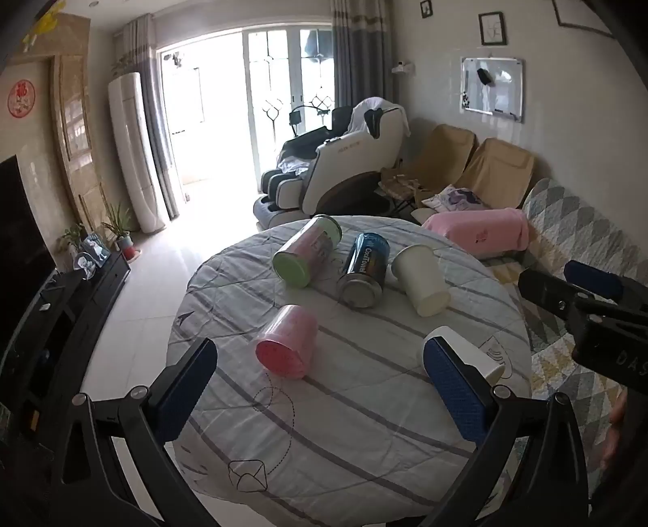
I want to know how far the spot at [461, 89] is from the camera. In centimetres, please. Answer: Close to 126.5cm.
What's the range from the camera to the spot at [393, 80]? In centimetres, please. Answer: 211.9cm.
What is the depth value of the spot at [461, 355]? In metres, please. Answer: 0.203m or so.
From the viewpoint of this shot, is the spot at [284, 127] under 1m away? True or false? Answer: false
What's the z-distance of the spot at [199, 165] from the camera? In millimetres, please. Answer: Close to 2679mm.
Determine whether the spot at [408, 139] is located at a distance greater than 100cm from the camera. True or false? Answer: true
